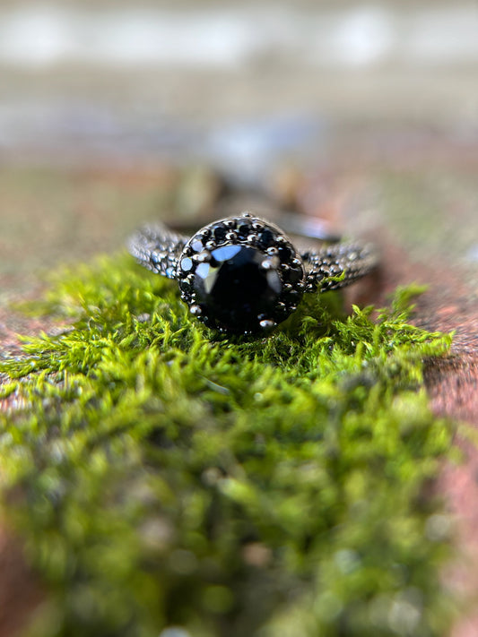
The camera sees the halo of small black stones at a depth of 3 inches.
The black gemstone at (237,288) sits 3 inches from the camera.
The camera is separated from the dark metal band at (317,262) by 3 inches.
